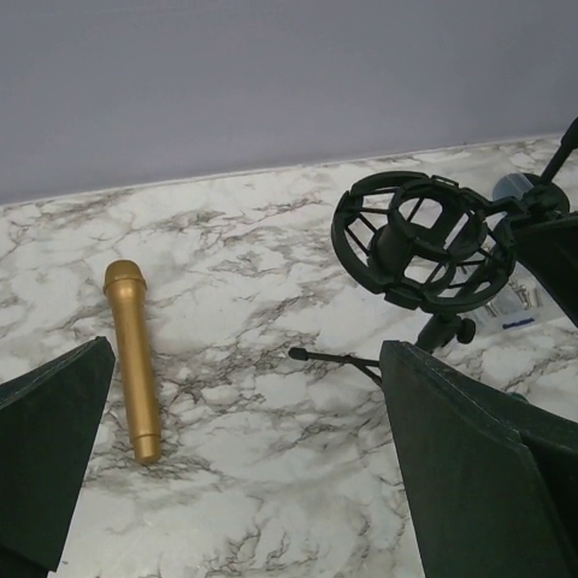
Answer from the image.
Does the gold microphone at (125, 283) lie on the left-hand or right-hand side of the gripper? -> Left.
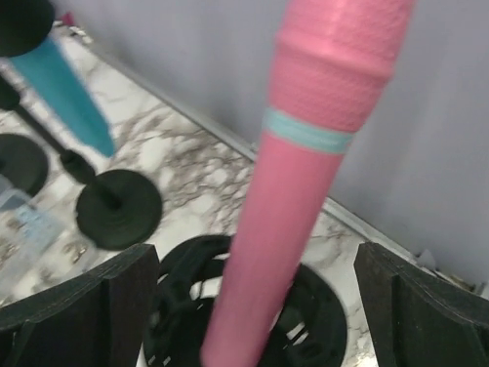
Does the microphone at (342, 32) lie on the left-hand or right-hand side of the gripper? -> Right.
